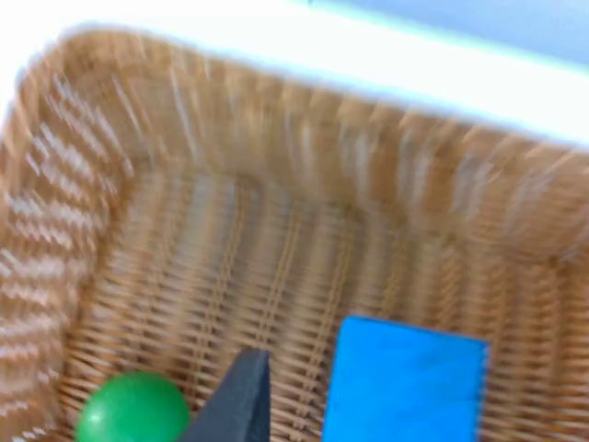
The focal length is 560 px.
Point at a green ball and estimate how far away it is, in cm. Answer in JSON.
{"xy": [138, 407], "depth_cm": 20.4}
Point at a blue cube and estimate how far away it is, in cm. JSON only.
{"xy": [408, 382], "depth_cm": 18.8}
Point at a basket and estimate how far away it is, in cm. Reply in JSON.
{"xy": [203, 207], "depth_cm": 25.6}
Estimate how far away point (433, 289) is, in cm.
24.8
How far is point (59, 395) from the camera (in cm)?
24.2
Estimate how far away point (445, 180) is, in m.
0.224
